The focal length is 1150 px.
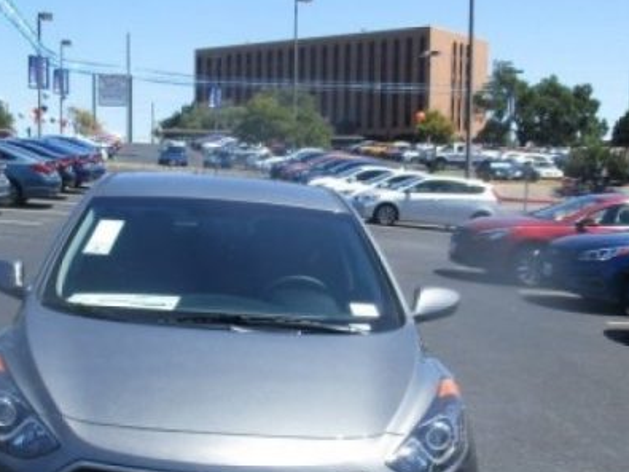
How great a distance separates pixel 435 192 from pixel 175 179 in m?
23.4

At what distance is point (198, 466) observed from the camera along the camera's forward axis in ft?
11.2

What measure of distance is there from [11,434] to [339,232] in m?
2.18

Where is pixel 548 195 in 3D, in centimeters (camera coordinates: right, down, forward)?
(906, -154, 4569)

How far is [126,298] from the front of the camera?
4695 millimetres

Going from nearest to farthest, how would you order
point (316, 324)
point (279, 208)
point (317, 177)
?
point (316, 324)
point (279, 208)
point (317, 177)

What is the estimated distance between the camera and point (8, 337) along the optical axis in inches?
171

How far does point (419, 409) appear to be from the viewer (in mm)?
3969

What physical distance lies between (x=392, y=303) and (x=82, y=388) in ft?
5.43

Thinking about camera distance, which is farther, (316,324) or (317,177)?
(317,177)

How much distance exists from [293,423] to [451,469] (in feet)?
1.91

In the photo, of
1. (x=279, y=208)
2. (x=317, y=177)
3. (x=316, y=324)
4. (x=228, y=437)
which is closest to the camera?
(x=228, y=437)

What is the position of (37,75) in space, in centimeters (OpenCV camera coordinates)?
(-1490, -862, 6129)

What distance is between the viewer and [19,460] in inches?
140

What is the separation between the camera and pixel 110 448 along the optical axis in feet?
11.3

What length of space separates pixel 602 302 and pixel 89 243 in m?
10.9

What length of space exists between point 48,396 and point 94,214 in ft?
5.43

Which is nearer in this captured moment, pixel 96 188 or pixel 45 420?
pixel 45 420

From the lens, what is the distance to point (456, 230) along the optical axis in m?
18.5

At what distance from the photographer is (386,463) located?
12.0 ft

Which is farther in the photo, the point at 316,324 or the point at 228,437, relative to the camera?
the point at 316,324

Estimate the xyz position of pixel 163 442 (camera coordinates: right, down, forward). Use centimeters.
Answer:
(-47, 64, 348)

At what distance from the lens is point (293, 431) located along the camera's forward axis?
11.9 ft
